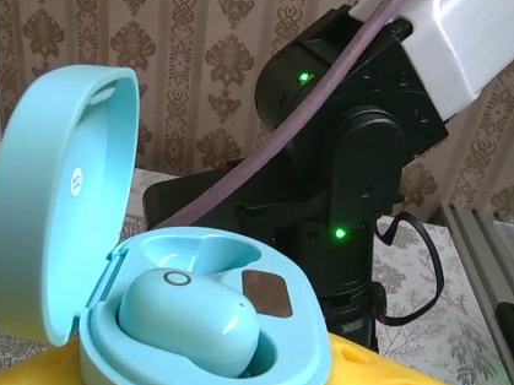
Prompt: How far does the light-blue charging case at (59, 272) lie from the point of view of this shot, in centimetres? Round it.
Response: ~8 cm

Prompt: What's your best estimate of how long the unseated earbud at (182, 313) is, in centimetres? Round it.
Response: ~2 cm

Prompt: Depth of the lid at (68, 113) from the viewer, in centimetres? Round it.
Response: ~6 cm

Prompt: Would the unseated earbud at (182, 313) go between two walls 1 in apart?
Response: Yes

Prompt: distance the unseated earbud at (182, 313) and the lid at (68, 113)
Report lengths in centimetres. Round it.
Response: ~3 cm

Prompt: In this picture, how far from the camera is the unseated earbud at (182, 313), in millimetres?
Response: ~65 mm

